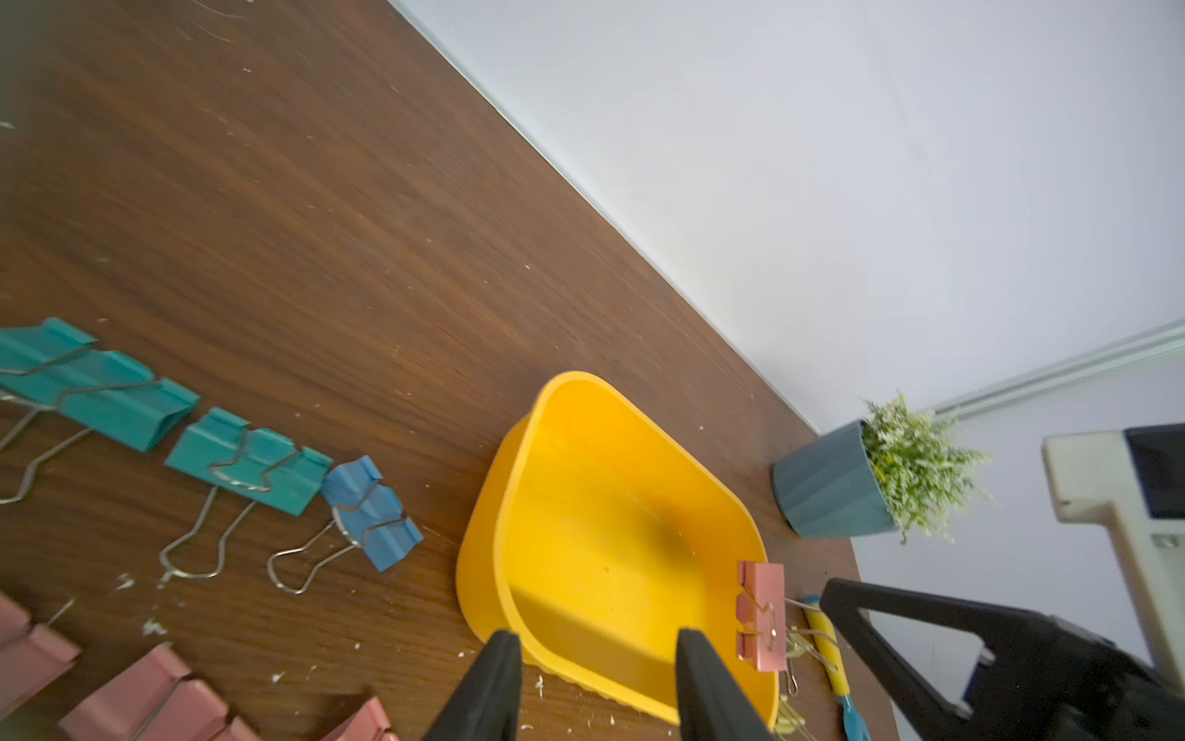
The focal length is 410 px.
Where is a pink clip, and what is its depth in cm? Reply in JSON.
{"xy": [763, 577], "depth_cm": 22.9}
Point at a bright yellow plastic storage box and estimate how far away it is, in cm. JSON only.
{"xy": [611, 536], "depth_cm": 32.7}
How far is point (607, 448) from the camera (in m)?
0.320
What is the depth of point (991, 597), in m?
0.599
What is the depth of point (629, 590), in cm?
31.8
